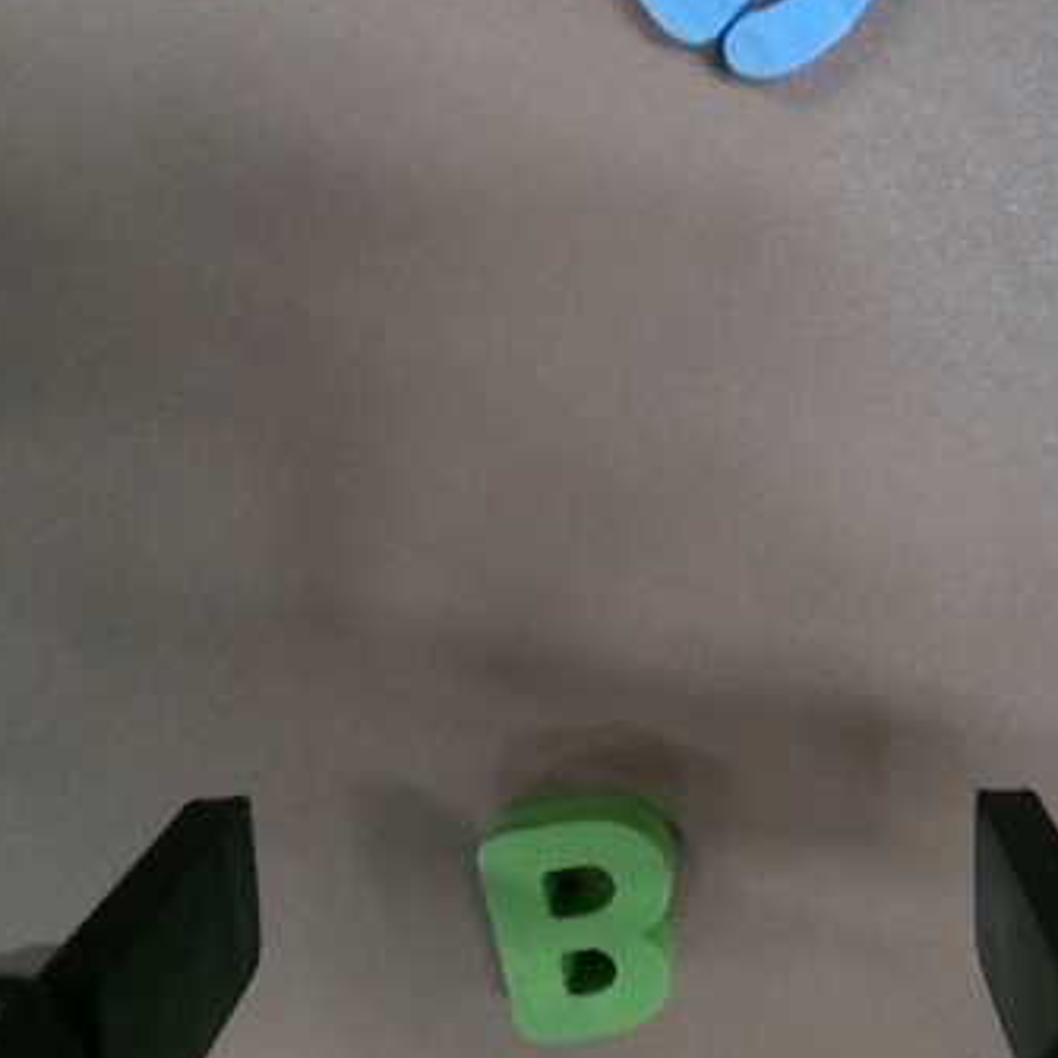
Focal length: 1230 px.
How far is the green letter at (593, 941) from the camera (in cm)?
17.1
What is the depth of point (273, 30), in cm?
15.5
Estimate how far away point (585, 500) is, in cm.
16.2
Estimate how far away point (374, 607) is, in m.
0.165
